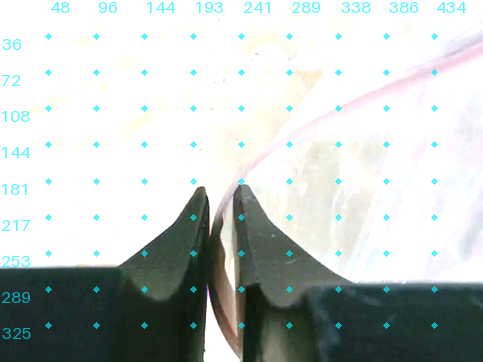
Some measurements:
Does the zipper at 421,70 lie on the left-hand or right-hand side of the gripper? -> right
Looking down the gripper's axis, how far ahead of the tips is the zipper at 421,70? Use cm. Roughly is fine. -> 16 centimetres
